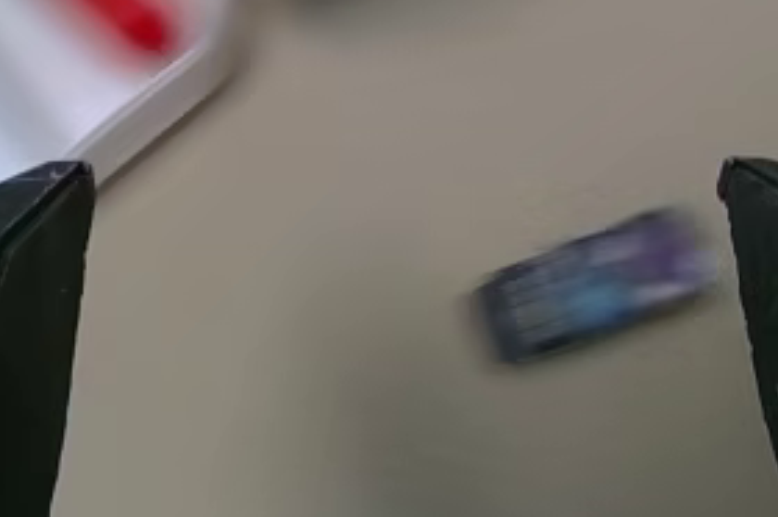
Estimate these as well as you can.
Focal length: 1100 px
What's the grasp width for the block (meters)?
0.018 metres
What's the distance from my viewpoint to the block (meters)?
0.188 metres
